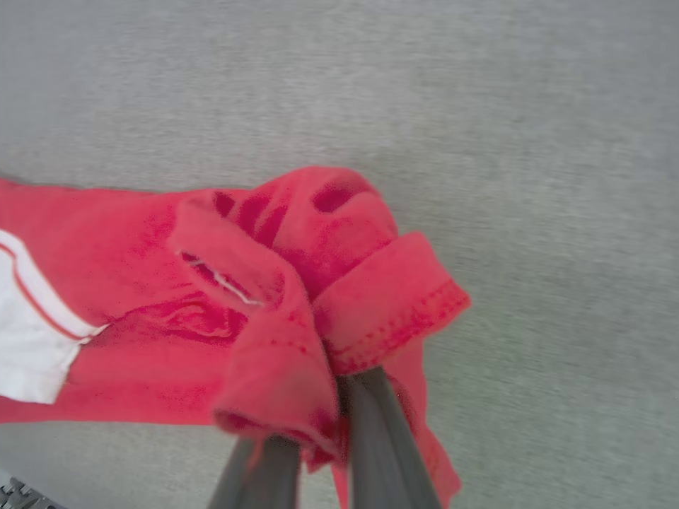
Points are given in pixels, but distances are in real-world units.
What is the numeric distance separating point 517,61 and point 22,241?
0.912 ft

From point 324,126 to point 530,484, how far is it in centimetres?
18.5

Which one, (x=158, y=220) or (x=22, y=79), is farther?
(x=22, y=79)

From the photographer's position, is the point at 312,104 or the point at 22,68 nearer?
the point at 312,104

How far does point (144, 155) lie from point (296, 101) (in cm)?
9.4

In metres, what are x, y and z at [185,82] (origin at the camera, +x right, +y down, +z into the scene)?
(-0.088, -0.099, 0.194)

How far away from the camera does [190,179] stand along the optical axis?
0.612 feet

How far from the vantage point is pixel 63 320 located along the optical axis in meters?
0.182

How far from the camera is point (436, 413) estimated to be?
0.158 meters

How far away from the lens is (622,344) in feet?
0.475

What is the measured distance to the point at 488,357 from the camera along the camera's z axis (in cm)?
15.4

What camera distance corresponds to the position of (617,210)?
14.9 centimetres

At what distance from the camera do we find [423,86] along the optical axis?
0.168 meters

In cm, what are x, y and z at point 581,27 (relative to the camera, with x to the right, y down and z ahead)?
(10.9, -10.2, 15.9)

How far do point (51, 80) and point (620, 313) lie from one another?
34.7 cm

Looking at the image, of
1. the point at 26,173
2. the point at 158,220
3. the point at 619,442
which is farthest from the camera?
the point at 26,173

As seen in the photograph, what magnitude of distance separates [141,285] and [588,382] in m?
0.209

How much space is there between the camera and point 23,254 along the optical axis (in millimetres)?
188

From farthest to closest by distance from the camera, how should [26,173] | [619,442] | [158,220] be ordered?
[26,173]
[158,220]
[619,442]

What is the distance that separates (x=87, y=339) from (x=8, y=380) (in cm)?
5.9

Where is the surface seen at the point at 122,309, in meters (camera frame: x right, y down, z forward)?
(-0.114, 0.029, 0.177)

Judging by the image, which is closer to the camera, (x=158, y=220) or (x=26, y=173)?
(x=158, y=220)

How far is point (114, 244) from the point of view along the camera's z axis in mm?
177
